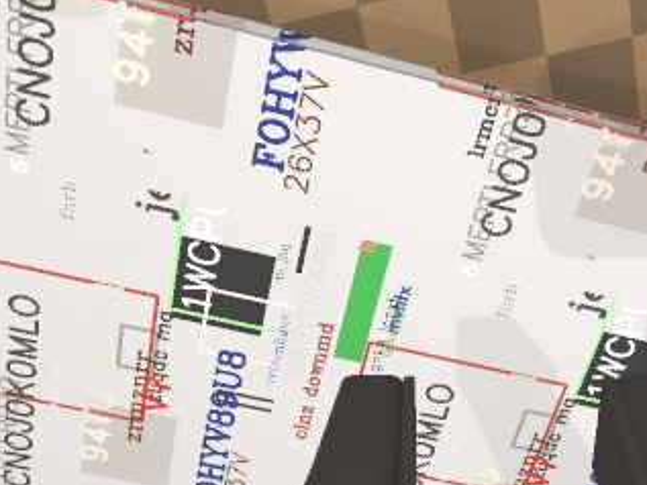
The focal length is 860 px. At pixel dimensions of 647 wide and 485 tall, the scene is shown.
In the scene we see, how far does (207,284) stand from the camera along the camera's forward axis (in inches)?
6.13

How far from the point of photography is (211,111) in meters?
0.143

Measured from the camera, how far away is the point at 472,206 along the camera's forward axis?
14.5 centimetres

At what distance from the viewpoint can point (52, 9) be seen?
0.138 meters

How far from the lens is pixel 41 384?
0.550 feet

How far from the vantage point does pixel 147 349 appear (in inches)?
6.39

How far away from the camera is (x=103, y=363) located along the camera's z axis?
16.4 centimetres

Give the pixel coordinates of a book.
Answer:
(429,239)
